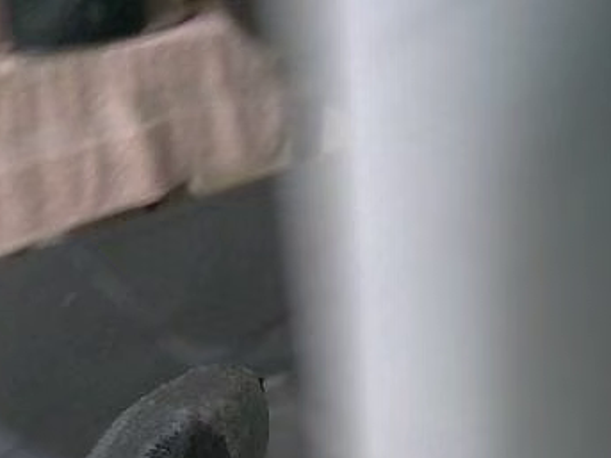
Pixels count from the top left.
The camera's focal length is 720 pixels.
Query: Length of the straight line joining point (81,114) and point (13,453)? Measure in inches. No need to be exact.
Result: 23 in
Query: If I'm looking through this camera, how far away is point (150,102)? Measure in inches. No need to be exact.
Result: 35 in
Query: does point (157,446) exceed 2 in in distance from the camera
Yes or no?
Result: yes
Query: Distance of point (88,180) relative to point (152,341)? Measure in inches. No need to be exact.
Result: 21 in
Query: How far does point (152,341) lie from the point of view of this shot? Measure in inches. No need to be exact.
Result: 15 in
